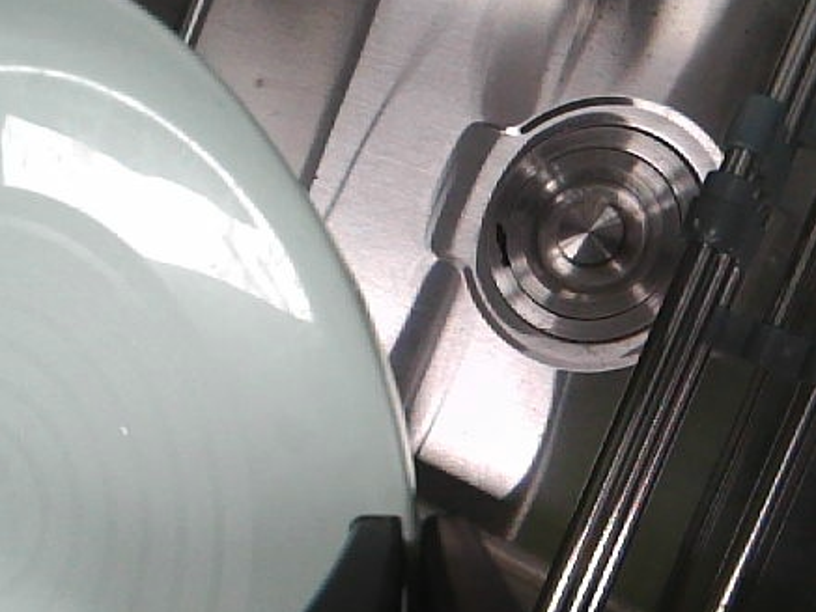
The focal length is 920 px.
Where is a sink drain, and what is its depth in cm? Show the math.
Pixel: (579, 237)
Opposite edges: (533, 355), (635, 100)
Span in the image = sqrt((635 - 533)^2 + (355 - 100)^2) = 275 px
Physical span: about 13.6 cm
Depth = focal length * physical span / span in the image = 920 * 13.6 / 275 = 45.5 cm
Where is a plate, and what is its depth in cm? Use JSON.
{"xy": [111, 420], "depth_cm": 14.2}
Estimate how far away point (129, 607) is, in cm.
14.3
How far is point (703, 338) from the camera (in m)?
0.34
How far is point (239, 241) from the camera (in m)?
0.13
